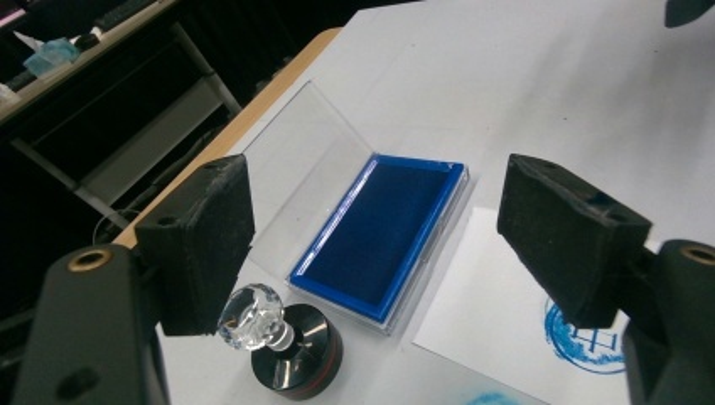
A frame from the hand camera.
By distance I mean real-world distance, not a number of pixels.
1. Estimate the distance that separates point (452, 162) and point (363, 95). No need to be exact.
189 millimeters.
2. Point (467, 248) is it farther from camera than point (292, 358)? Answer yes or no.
Yes.
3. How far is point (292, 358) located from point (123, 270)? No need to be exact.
165 millimeters.
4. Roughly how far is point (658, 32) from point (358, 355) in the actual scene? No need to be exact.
360 millimeters.
